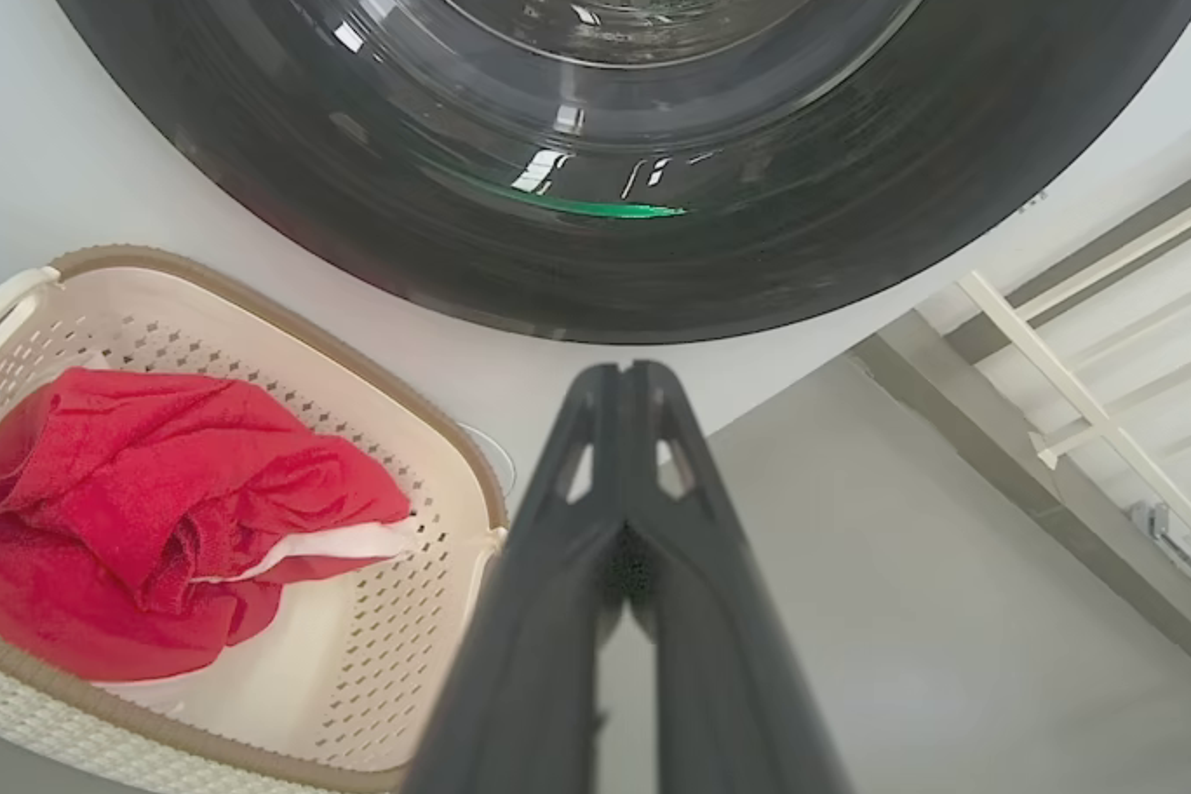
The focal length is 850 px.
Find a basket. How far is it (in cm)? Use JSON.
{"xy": [176, 744], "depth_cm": 35.6}
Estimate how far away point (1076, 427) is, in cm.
176.7
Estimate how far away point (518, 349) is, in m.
0.518
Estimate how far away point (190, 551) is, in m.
0.424
